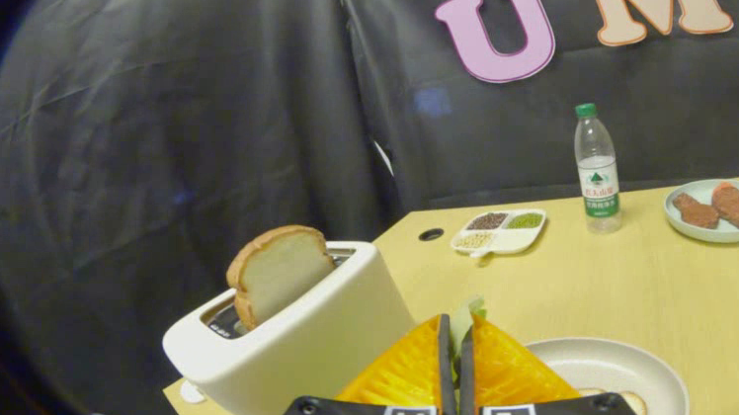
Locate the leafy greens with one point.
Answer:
(467, 312)

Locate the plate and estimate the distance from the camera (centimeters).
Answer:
[611, 369], 19.1 centimeters

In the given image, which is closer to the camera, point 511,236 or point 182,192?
point 511,236

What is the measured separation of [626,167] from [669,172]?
0.397 feet

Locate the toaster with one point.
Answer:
(294, 339)

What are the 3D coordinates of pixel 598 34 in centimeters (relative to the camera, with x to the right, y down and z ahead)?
(51.8, -49.4, 52.9)

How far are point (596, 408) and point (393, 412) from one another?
5.3cm

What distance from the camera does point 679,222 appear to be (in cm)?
31.9

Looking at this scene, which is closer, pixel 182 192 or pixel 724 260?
pixel 724 260

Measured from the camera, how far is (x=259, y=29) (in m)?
0.838

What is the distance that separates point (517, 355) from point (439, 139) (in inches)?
36.91

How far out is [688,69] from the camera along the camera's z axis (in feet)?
1.317

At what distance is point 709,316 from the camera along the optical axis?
0.177 m

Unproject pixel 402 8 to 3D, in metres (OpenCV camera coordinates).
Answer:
(0.058, -0.747, 0.880)

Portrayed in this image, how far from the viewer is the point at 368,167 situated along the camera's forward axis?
101.6cm

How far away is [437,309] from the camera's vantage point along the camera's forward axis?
1.401ft

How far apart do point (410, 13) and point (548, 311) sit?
40.43 inches

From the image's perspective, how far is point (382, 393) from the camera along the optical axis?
0.086 m

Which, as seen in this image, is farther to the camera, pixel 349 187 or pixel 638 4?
pixel 349 187

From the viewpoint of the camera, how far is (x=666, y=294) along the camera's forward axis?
0.817ft
